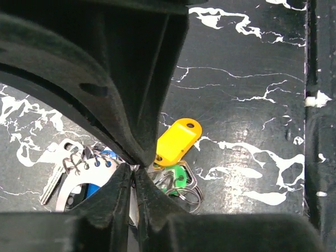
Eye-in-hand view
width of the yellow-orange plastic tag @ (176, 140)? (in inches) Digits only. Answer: 0.8
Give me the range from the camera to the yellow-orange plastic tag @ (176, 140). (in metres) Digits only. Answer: 0.176
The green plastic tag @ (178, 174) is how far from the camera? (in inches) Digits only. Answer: 6.7
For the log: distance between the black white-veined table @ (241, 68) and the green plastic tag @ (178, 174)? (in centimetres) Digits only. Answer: 10.4
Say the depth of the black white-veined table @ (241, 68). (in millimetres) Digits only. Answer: 200
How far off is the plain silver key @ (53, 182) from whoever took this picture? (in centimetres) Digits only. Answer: 18.7
